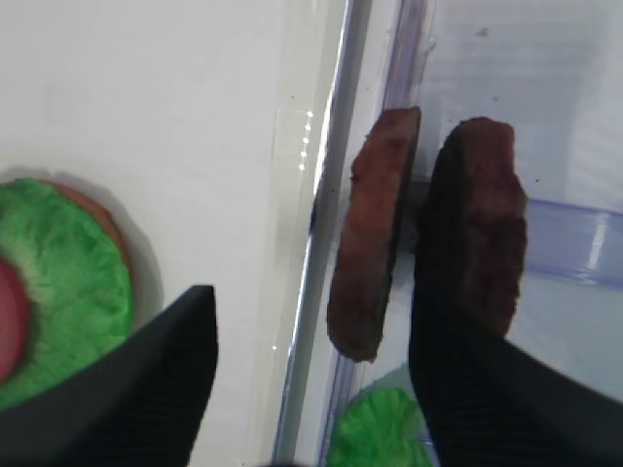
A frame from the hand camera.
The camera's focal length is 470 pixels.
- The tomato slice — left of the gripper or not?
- yes
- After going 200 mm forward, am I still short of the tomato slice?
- no
